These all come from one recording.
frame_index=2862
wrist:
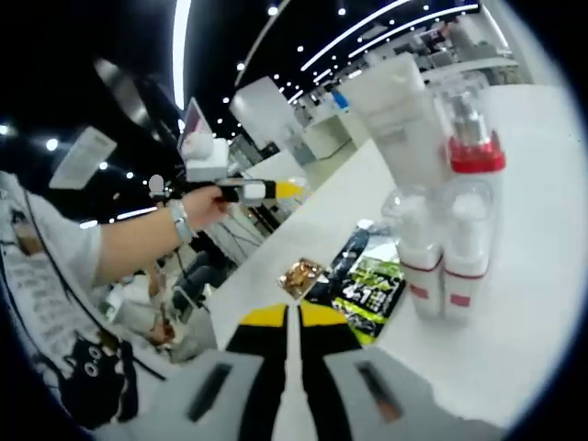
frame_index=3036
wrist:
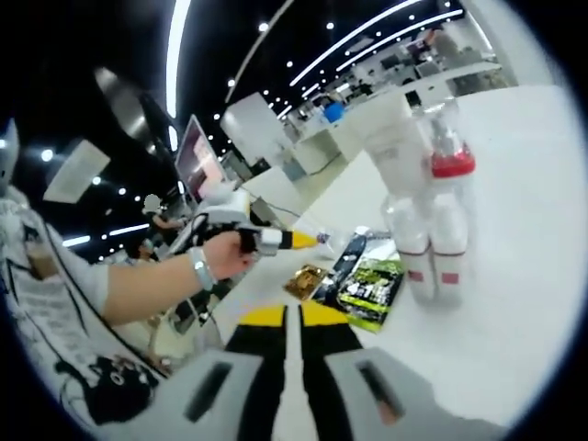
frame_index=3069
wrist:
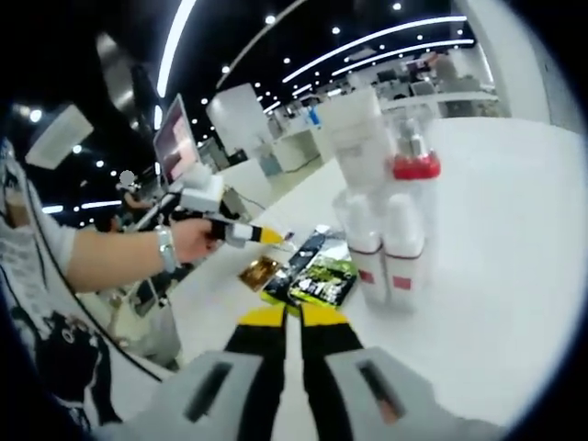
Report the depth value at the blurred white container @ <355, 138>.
14.0 centimeters
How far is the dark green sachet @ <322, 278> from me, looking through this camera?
23.7 centimeters
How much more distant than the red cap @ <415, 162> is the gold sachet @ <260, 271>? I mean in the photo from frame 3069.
20.0 centimeters
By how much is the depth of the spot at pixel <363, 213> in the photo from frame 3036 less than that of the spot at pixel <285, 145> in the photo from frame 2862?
365.9 centimeters
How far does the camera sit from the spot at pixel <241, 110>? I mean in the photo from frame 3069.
361.0 centimeters
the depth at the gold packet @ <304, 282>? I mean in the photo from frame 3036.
30.8 centimeters
